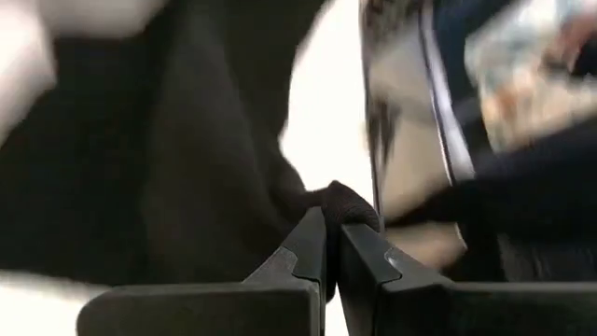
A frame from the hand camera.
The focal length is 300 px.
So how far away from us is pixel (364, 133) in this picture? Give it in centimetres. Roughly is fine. 51 cm
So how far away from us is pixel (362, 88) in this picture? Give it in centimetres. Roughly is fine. 55 cm
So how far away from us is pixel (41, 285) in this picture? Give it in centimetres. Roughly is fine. 23 cm
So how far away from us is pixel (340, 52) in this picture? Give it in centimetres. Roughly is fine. 55 cm
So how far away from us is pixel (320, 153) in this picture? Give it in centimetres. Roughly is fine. 44 cm
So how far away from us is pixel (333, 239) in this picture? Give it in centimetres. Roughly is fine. 9 cm
